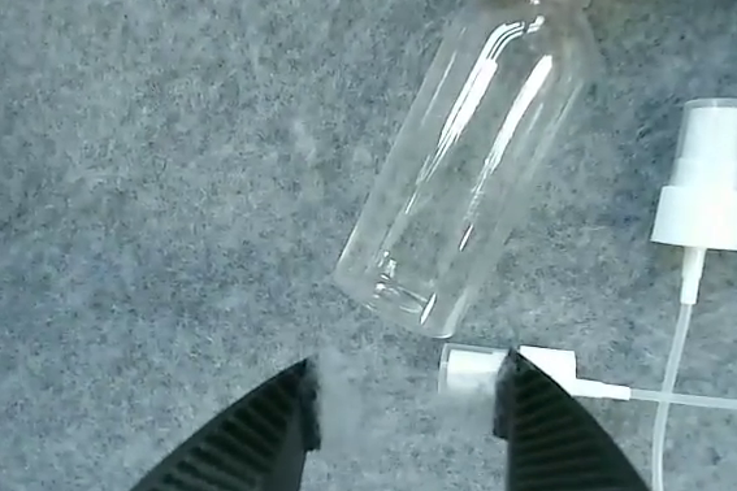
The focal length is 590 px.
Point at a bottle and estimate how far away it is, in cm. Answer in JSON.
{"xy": [514, 64], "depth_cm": 17.9}
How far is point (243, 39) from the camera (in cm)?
19.2
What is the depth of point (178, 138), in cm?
20.3
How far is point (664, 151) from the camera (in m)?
0.18
